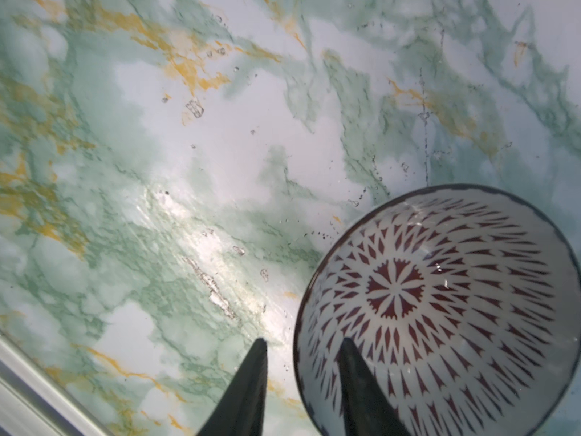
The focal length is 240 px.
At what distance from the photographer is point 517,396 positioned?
0.107m

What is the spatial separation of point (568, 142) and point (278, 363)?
22.1 centimetres

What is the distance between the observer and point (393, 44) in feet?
0.426

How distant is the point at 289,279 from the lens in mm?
147

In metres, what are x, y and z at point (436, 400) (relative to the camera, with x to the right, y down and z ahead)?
(0.073, 0.085, 0.121)

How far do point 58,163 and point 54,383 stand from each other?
0.390 feet

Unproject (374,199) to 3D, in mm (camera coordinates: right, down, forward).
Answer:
(50, -10, 142)

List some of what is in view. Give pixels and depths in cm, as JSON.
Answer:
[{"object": "red bowl", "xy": [463, 302], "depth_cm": 12.8}]

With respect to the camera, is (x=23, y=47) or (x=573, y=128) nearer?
(x=23, y=47)

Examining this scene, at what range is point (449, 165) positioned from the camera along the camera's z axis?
142 mm

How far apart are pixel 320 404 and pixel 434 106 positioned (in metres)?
0.153

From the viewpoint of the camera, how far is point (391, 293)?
0.448 feet

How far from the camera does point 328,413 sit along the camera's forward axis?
0.101 m

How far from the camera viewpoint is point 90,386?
149 millimetres

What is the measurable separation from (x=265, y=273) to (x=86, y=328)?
0.106 meters

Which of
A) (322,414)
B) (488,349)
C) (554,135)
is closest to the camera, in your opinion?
(322,414)

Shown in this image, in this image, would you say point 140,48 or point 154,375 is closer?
point 140,48

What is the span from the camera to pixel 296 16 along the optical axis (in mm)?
125
